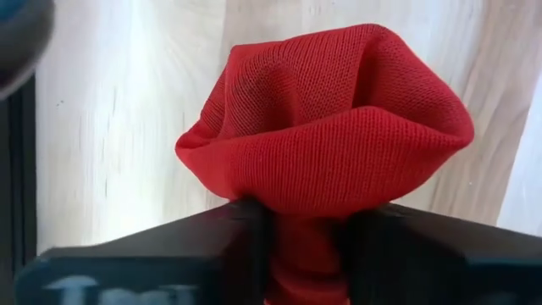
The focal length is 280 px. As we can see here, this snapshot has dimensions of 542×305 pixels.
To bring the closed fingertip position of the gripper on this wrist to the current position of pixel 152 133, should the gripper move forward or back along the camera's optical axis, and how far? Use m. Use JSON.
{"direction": "forward", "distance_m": 0.019}

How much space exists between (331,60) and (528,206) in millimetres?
108

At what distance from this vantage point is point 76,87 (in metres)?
0.130

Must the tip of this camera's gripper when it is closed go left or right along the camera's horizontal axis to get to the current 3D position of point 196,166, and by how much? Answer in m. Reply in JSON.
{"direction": "left", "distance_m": 0.037}

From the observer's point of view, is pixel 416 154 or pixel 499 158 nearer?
pixel 416 154

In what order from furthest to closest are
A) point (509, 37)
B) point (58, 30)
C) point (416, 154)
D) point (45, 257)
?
1. point (58, 30)
2. point (509, 37)
3. point (416, 154)
4. point (45, 257)

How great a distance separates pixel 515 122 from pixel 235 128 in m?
0.112

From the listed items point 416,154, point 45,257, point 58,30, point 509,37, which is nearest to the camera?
point 45,257

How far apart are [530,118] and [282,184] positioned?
0.355 feet

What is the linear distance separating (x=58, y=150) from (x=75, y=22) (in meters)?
0.062

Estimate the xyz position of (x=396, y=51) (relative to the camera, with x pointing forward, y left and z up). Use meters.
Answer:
(0.080, -0.037, 0.031)

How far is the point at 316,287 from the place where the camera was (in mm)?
84

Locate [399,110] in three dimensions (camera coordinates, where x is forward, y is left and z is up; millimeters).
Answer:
(79, -37, 13)

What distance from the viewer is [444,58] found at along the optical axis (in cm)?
10.9

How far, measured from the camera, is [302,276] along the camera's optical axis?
8.6cm

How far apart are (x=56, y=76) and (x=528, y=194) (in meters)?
0.218

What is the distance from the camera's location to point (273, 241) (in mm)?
87

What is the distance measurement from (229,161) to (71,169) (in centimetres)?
10.4

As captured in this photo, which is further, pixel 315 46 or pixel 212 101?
pixel 212 101

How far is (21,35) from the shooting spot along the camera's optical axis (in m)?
0.126

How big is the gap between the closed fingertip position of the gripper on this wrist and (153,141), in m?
0.074

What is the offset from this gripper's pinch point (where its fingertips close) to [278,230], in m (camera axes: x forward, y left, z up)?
(-0.024, 0.008, -0.005)

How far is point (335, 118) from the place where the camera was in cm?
7.1

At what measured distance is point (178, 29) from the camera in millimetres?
120

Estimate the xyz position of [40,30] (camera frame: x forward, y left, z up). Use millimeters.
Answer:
(128, 109, 59)

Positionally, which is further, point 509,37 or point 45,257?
point 509,37

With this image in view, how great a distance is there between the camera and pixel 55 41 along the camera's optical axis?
0.128 meters
